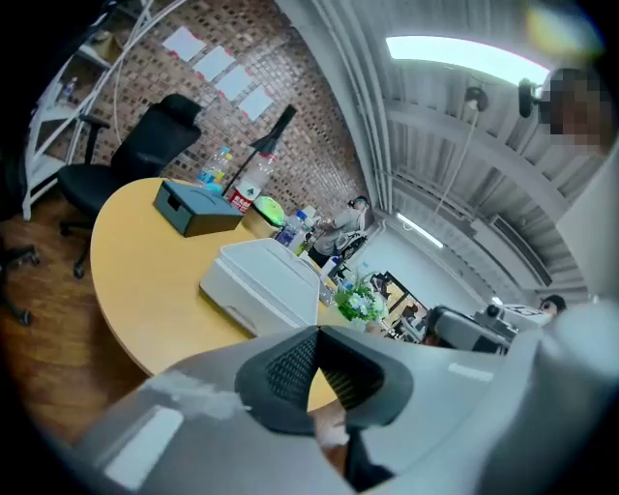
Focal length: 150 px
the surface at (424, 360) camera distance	0.048 m
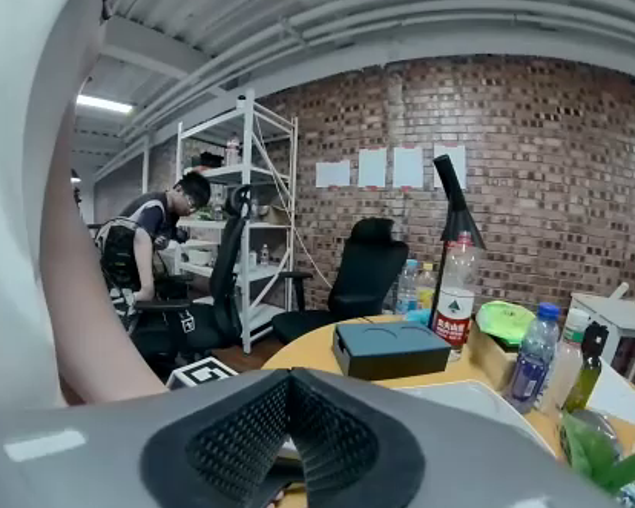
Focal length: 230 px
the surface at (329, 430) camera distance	0.076 m
